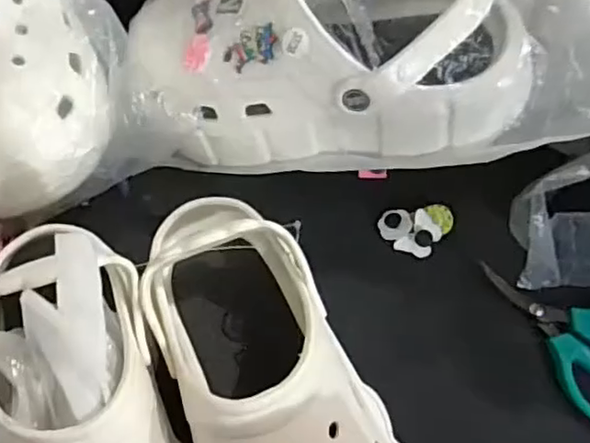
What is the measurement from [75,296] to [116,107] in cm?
17.5

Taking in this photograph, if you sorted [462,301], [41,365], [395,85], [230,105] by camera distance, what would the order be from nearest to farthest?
[41,365]
[395,85]
[230,105]
[462,301]

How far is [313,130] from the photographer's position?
0.389m

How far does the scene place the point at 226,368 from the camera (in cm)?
35.1

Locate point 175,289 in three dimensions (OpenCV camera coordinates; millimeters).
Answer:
(-74, 42, 368)

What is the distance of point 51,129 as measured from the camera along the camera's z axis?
1.196ft

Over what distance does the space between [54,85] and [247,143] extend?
125 millimetres

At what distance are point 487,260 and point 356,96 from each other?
0.528ft

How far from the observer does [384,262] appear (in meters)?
0.440

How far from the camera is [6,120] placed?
352 mm

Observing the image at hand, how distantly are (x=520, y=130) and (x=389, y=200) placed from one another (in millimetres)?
107

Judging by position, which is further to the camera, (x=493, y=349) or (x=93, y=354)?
(x=493, y=349)

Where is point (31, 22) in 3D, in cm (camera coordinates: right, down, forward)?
(-16.5, -12.3, 38.4)

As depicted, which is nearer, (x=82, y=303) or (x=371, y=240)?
(x=82, y=303)

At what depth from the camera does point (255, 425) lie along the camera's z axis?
0.286 m

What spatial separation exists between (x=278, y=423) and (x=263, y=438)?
0.011 meters

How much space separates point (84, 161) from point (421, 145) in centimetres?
21.5

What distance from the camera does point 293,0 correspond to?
348 millimetres

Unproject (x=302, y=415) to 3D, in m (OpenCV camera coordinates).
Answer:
(0.004, 0.096, 0.295)

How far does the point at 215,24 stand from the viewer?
0.385m

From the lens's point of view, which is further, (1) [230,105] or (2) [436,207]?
(2) [436,207]

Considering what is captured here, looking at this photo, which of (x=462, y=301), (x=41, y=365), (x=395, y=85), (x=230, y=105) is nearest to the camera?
(x=41, y=365)

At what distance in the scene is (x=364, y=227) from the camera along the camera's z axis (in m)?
0.448
